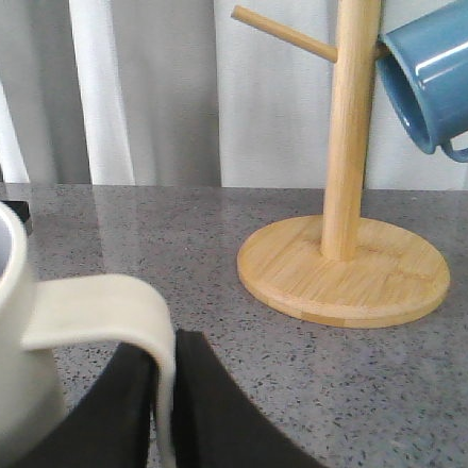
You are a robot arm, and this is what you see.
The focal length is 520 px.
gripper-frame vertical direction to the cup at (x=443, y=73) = up
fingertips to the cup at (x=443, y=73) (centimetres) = 22.4
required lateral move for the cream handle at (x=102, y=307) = left
